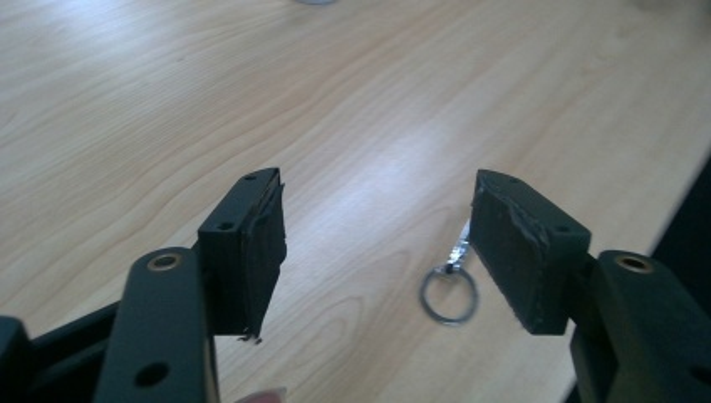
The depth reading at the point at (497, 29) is 0.31 m.
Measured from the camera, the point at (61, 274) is 0.18 m away.
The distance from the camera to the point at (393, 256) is 0.20 m.
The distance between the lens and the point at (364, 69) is 0.27 m.
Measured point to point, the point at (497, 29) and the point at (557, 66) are 0.06 m apart.
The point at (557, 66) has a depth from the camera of 0.29 m.
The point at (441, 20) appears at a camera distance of 0.31 m.
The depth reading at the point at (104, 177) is 0.21 m.
